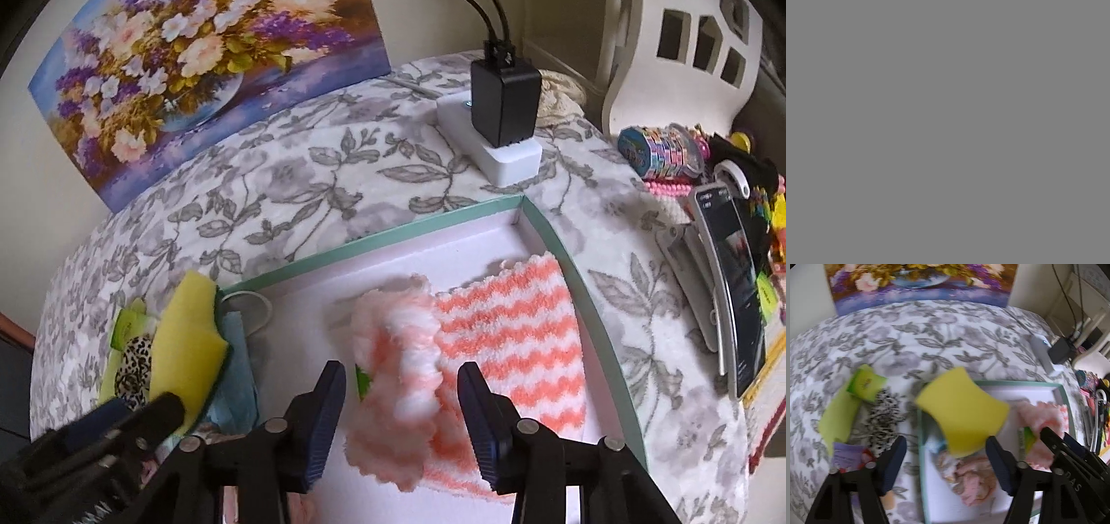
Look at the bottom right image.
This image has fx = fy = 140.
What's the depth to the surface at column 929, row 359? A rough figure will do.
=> 0.25 m
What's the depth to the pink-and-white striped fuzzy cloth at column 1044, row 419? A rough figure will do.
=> 0.16 m
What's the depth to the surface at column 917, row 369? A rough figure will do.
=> 0.24 m
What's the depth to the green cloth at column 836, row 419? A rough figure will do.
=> 0.18 m
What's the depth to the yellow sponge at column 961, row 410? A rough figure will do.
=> 0.14 m
